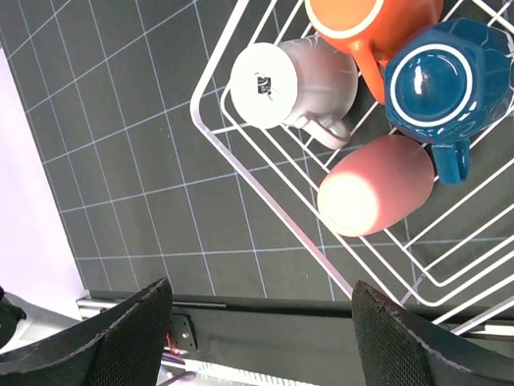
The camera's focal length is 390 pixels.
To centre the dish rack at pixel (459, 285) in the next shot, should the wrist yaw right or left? right
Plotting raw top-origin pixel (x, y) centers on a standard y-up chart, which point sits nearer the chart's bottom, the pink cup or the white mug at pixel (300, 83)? the white mug
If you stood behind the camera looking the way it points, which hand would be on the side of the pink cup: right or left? right
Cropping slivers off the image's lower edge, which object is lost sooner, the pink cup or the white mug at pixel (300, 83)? the pink cup
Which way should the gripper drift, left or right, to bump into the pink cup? right
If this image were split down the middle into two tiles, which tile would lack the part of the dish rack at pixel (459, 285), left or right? left
